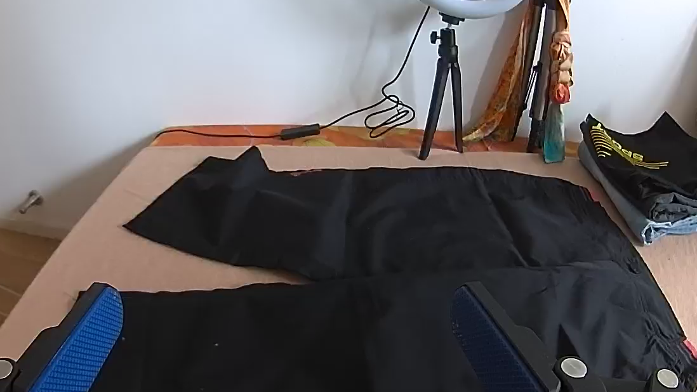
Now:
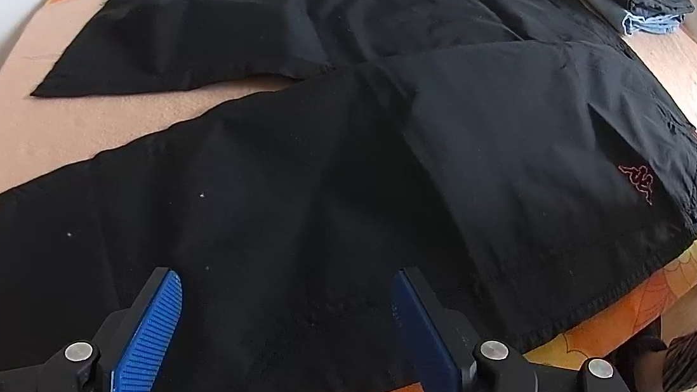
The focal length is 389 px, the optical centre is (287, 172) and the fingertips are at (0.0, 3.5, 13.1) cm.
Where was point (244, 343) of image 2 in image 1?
out of view
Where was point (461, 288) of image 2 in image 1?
out of view
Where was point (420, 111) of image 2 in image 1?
[385, 323]
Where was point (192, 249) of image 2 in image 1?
[196, 375]
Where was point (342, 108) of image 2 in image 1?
[331, 309]
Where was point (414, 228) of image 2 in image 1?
out of view
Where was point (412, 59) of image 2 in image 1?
[398, 281]
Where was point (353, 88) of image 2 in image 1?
[342, 296]
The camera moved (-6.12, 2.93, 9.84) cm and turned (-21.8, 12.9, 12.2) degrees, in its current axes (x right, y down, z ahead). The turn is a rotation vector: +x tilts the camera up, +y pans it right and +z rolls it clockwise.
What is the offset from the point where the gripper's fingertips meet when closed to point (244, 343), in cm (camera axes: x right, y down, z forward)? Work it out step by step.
Same point in image 1: out of view, so can't triangulate
Estimated depth: about 16.7 cm
Right of the camera: about -2.0 cm
Down from the camera: about 7.9 cm
From the fingertips = (right, down, depth) - fingertips = (-2.0, 7.9, 16.7) - (0.0, 3.5, 13.1) = (-2.0, 4.4, 3.6) cm
Would closing now pinch that exact spot? no
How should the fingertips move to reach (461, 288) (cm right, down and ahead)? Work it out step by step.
Same point in image 1: out of view, so can't triangulate
Estimated depth: about 17.4 cm
Right of the camera: about 8.7 cm
Down from the camera: about 5.8 cm
From the fingertips = (right, down, depth) - fingertips = (8.7, 5.8, 17.4) - (0.0, 3.5, 13.1) = (8.7, 2.3, 4.3) cm
Would closing now pinch that exact spot? no
